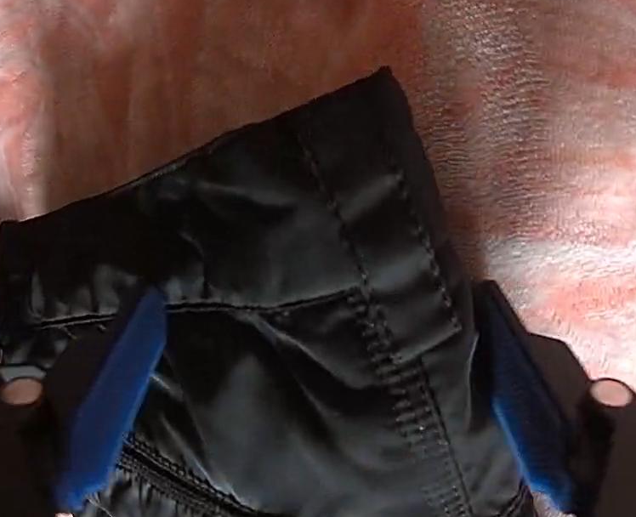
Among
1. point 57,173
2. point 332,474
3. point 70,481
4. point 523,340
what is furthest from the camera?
point 57,173

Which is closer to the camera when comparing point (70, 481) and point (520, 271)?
point (70, 481)

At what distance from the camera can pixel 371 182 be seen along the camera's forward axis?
0.10m

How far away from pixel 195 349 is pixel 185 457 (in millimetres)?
40

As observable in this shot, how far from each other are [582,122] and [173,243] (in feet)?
0.34

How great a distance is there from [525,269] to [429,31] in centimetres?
6.7

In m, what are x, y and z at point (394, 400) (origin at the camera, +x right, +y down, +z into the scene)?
(0.016, 0.031, 0.110)

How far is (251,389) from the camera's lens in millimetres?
123

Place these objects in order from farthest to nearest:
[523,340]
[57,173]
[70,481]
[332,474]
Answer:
[57,173], [332,474], [523,340], [70,481]

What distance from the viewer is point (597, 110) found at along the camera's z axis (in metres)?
0.11

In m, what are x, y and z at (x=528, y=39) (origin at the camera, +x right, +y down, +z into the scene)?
(0.052, -0.051, 0.111)

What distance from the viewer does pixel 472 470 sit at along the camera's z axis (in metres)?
0.11

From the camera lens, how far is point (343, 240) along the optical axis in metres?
0.10

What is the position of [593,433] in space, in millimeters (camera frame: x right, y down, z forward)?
(44, 30, 73)

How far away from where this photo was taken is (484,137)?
4.87 inches

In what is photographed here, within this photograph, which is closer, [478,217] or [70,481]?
[70,481]

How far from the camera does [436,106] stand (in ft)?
0.42

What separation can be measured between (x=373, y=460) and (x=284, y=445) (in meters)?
0.02

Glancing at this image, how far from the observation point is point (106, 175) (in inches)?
7.45

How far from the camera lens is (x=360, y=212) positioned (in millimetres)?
103

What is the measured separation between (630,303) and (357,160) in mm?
82

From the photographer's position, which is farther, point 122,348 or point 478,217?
point 478,217
